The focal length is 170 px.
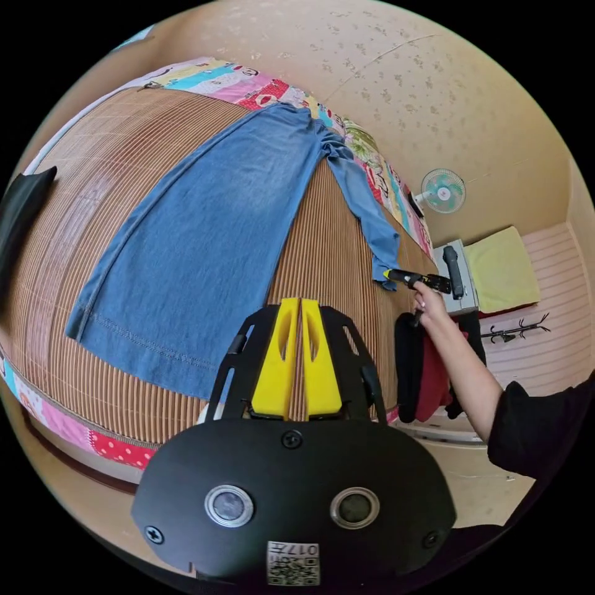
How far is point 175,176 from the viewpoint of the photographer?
0.617 feet

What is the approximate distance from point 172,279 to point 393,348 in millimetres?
522

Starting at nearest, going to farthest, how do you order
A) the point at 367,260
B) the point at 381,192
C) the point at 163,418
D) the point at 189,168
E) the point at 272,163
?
the point at 163,418 < the point at 189,168 < the point at 272,163 < the point at 367,260 < the point at 381,192

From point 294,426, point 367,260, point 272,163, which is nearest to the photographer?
point 294,426

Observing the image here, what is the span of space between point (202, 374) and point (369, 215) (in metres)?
0.540

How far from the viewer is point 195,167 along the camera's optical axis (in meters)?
0.209

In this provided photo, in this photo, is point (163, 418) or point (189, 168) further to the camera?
point (189, 168)

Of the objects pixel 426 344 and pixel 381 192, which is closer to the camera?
pixel 426 344

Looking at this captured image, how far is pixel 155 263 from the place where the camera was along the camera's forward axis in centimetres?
16.9

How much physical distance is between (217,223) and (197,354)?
18.2cm

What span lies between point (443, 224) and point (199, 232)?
2.083 meters

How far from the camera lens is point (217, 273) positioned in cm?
21.3

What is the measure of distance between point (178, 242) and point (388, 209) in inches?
31.19

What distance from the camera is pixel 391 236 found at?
432mm

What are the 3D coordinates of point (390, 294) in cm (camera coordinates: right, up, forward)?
(26.7, 3.0, 47.7)

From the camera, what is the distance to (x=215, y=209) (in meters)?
0.223

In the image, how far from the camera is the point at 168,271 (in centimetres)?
17.7

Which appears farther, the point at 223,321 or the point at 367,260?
the point at 367,260

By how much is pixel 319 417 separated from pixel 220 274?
0.685ft

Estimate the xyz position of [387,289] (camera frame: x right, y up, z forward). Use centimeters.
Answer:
(25.6, 4.2, 47.2)

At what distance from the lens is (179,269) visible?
0.186 metres

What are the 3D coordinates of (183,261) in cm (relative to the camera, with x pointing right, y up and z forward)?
(-14.8, 5.5, 19.0)

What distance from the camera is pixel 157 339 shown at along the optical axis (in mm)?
158
